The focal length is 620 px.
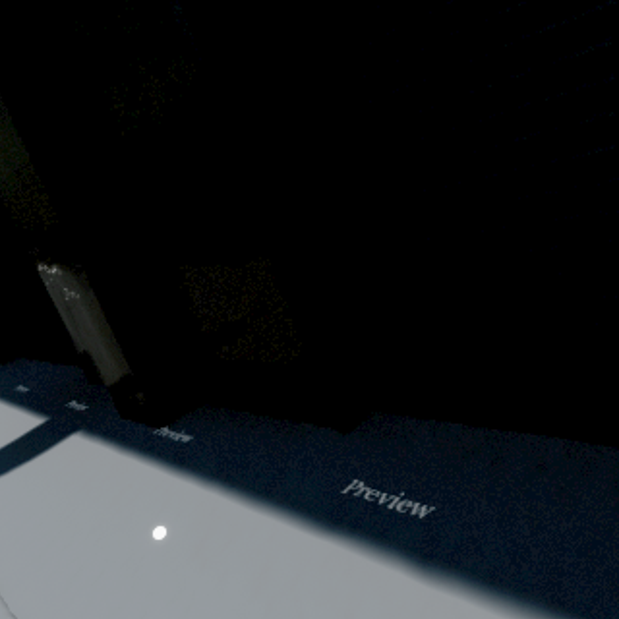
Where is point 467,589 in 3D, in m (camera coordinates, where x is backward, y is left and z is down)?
(-2.82, -0.67, 1.24)

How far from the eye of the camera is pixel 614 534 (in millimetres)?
2867

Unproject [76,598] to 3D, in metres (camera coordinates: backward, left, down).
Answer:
(-3.62, 1.46, 1.81)

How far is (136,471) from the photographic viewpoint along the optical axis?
506 centimetres

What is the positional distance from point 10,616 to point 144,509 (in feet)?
3.68

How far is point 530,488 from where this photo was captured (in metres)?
3.33

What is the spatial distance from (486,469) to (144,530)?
2.27 metres

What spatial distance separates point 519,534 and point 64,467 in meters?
4.31

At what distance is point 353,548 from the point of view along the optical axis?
3293 millimetres

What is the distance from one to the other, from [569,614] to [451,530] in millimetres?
717

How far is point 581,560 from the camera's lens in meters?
2.79

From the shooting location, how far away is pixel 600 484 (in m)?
3.20

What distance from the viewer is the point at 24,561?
14.0 ft

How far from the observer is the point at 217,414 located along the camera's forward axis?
5614mm

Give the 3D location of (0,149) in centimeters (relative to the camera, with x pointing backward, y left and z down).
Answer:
(-544, 288, -147)

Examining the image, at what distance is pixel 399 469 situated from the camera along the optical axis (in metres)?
3.89

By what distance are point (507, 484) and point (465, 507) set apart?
27 centimetres

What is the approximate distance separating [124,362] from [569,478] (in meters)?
3.85
